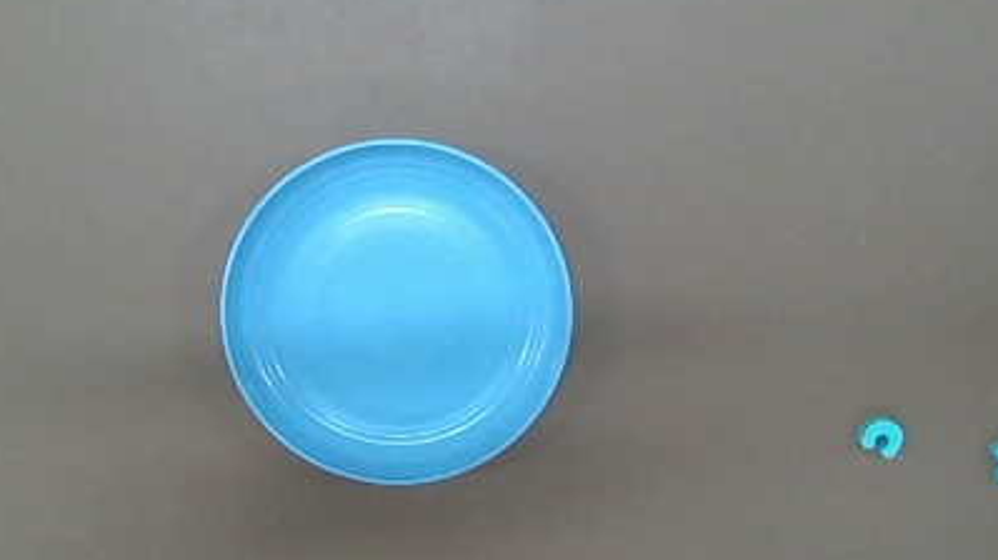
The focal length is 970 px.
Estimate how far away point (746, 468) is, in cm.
59.2
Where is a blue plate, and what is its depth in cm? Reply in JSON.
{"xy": [393, 303], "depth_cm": 56.1}
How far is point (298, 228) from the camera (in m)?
0.550
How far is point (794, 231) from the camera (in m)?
0.567
